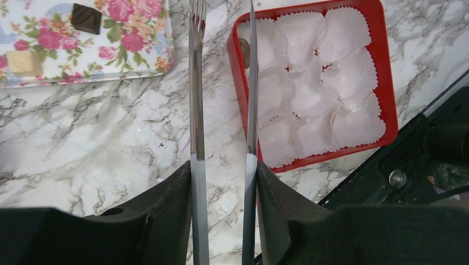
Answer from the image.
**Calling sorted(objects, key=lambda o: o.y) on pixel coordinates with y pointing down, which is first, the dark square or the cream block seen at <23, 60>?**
the dark square

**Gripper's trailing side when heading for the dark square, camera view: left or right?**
right

